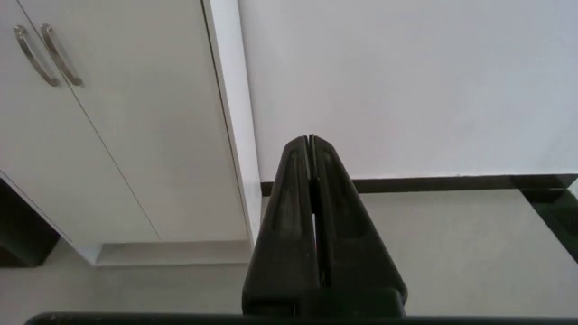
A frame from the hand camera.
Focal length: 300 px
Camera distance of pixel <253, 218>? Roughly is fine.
1.02 m.
